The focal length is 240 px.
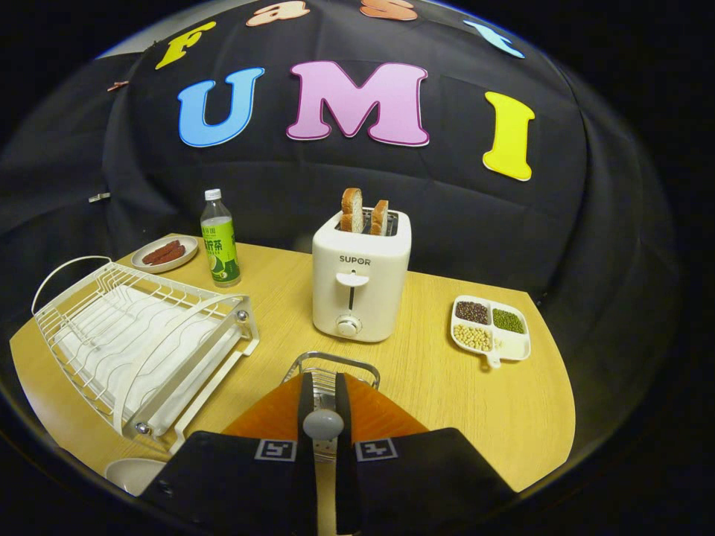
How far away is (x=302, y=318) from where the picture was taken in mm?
376

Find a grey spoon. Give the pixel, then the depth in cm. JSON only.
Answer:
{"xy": [322, 423], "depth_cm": 7.7}

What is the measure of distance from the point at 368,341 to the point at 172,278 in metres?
0.441

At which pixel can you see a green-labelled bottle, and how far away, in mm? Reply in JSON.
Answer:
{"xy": [220, 242], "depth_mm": 380}

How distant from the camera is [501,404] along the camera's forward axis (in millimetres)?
236

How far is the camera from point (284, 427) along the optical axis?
7.5 centimetres

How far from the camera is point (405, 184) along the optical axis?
56.1 centimetres

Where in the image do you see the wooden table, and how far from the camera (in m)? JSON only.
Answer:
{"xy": [500, 417], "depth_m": 0.216}

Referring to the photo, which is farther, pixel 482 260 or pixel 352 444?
pixel 482 260

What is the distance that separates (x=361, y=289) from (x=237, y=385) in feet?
0.683

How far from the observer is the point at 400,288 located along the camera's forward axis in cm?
30.7

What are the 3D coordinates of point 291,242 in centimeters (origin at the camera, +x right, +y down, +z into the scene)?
(-18.3, -8.4, 66.3)

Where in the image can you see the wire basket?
(326, 361)

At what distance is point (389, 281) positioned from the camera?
0.946ft

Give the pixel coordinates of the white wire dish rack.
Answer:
(142, 342)

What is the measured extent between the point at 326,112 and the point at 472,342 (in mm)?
623

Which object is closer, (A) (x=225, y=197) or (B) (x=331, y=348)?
(B) (x=331, y=348)

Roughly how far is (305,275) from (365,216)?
19.5 centimetres

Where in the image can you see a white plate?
[131,473]

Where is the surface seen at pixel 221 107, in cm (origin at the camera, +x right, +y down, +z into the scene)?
(-35.7, -53.2, 45.8)

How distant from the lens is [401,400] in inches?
9.95

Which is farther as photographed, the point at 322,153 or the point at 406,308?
the point at 322,153

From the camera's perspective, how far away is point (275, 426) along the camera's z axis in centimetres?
7.5
